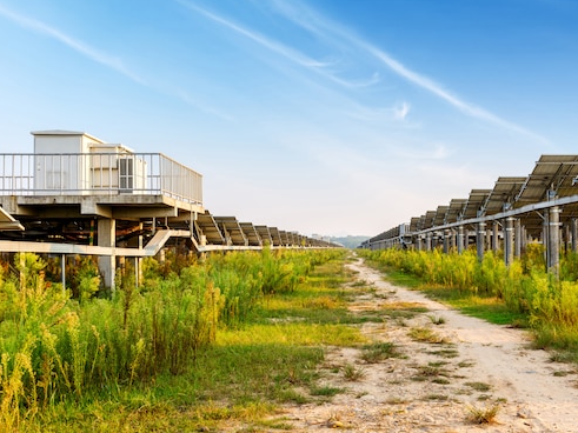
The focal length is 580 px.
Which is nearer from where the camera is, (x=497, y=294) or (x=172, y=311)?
(x=172, y=311)

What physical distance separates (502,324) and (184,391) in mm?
7156

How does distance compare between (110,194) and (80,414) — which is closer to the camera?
(80,414)

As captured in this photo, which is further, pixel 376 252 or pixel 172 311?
pixel 376 252

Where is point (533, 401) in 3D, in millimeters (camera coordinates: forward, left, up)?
(5619, -2388, -1809)

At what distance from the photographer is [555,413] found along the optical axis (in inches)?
205

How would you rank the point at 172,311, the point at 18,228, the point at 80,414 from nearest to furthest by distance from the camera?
the point at 80,414 → the point at 172,311 → the point at 18,228

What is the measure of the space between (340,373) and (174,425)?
99.5 inches

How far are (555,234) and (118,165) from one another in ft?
39.1

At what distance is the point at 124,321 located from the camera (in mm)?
6450

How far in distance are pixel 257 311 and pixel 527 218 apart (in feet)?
57.4

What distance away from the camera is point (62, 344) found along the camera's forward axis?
224 inches

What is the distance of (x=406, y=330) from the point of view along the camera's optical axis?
10.3m

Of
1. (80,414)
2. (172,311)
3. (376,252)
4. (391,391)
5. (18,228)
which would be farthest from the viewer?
(376,252)

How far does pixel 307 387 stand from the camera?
6.18 metres

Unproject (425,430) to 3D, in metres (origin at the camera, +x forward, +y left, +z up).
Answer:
(4.77, -1.13, -1.76)

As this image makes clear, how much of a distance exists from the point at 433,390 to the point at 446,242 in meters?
27.3

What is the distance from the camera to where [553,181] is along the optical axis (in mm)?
18159

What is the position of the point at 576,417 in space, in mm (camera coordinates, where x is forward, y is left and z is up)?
(5092, -2543, -1778)

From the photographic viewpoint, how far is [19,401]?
521cm

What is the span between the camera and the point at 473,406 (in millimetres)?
5383

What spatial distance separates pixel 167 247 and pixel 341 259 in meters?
36.7

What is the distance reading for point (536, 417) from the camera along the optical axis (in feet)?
16.8
